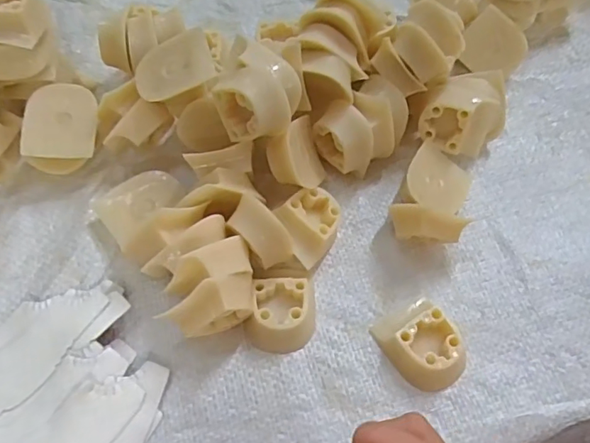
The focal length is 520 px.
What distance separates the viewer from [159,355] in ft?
0.91

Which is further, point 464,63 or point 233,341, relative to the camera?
point 464,63

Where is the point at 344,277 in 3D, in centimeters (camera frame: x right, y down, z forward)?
(2.8, 3.2, 30.0)

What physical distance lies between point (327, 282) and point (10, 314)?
0.562 ft

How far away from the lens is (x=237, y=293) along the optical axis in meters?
0.26

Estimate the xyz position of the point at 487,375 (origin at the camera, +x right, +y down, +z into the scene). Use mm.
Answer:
(102, 82, 274)

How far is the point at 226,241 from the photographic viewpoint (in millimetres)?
263

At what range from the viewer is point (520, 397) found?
0.27 metres

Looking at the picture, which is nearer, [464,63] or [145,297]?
[145,297]

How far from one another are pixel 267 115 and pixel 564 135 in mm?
214

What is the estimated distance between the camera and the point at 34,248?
304 millimetres

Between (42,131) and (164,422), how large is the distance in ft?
0.58

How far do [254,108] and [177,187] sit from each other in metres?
0.07

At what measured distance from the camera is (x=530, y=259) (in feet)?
1.00

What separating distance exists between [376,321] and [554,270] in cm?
11.2

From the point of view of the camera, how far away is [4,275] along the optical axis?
29.5cm

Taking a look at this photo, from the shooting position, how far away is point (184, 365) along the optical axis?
10.71 inches

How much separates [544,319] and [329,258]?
12.5 centimetres

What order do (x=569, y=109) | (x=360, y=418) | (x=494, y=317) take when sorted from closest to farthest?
(x=360, y=418) → (x=494, y=317) → (x=569, y=109)

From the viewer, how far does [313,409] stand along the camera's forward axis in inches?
10.37

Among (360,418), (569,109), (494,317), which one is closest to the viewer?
(360,418)

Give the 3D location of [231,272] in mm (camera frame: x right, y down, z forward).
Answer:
(-31, 25, 259)
